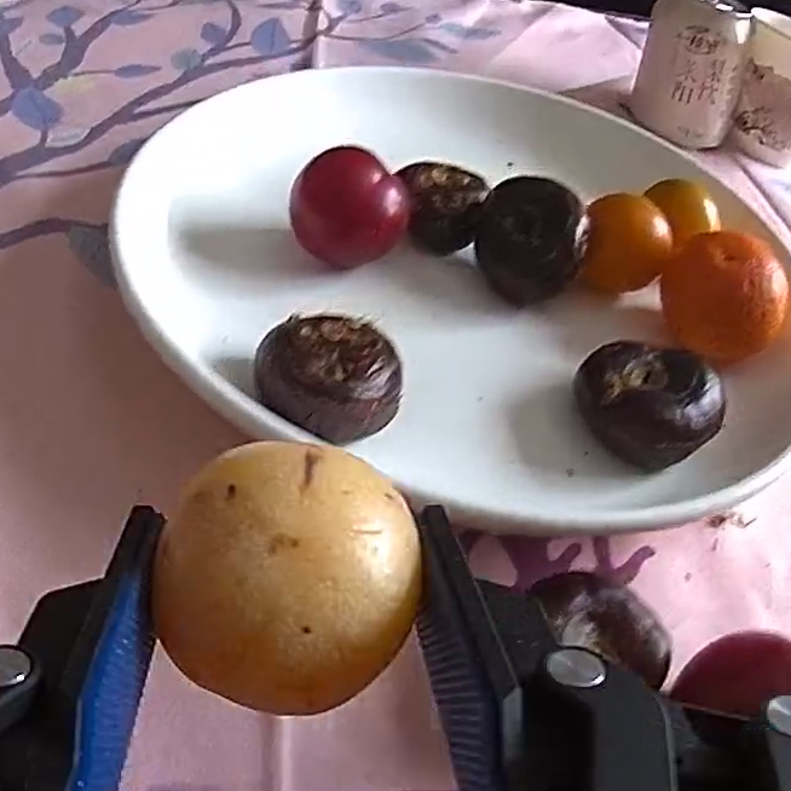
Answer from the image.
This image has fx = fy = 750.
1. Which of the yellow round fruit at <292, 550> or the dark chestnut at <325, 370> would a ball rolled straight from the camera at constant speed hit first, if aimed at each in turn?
the yellow round fruit
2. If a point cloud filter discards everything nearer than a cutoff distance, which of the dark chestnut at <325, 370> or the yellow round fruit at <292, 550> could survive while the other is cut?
the dark chestnut
